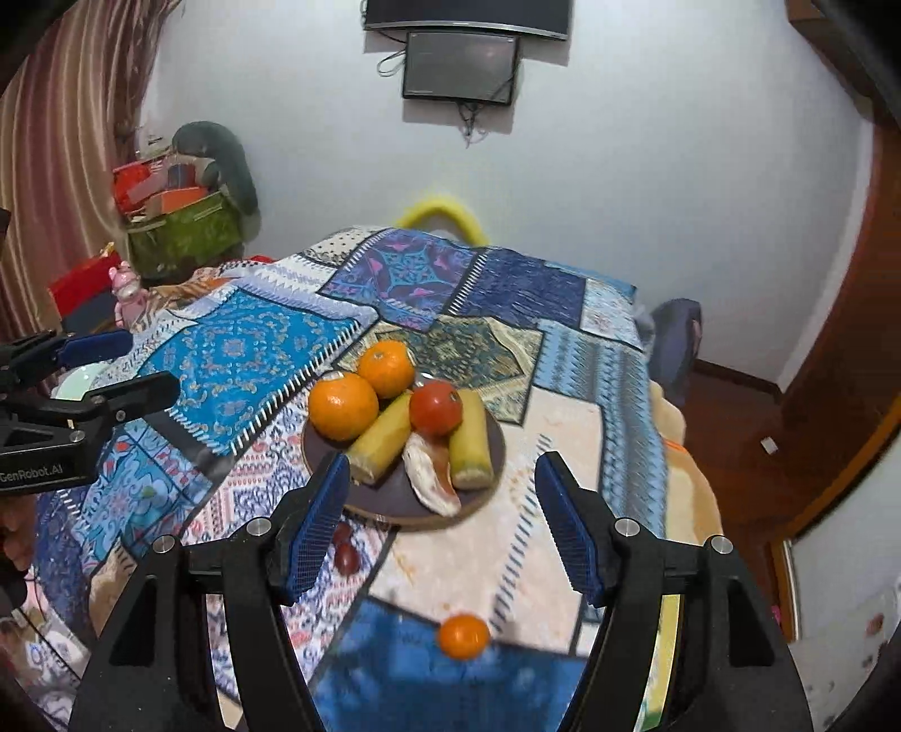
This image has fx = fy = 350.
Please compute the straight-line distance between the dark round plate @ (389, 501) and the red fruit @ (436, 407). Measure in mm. approximately 90 mm
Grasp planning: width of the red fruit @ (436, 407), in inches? approximately 1.8 in
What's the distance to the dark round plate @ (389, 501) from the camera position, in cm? approximately 27.7 cm
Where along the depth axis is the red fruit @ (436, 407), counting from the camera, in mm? approximately 299 mm
